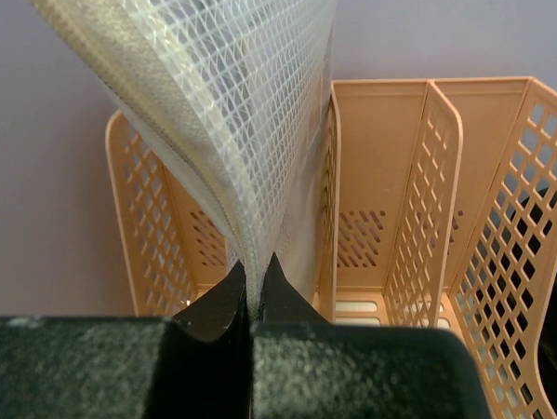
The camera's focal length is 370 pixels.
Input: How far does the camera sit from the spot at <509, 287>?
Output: 328 mm
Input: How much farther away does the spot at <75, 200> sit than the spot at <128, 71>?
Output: 281 mm
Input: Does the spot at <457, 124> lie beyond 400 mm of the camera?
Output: No
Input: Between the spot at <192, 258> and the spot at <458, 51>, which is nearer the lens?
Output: The spot at <458, 51>
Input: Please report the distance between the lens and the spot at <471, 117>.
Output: 313 mm
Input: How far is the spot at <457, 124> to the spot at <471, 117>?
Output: 85 mm
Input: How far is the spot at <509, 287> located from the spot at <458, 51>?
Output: 210 mm
